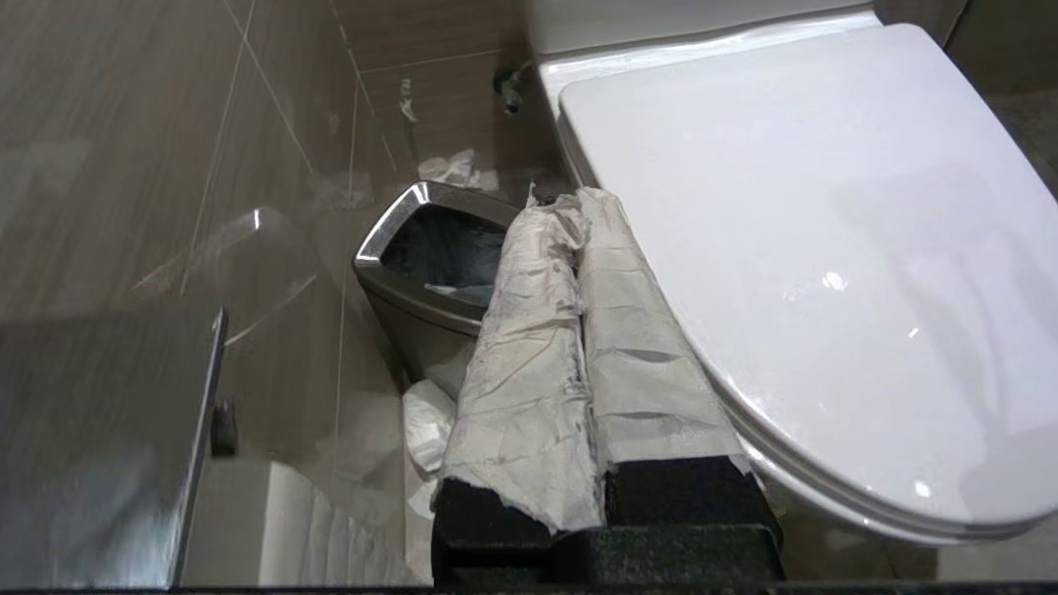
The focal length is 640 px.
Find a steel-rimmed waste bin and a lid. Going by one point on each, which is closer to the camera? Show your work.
Steel-rimmed waste bin: pixel (427, 258), depth ≈ 90.4 cm
Lid: pixel (876, 272), depth ≈ 51.3 cm
Compare the depths: 51.3 < 90.4
Closer to the camera: lid
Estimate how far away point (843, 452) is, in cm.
44.2
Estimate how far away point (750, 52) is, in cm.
68.0
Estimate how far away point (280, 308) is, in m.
0.590
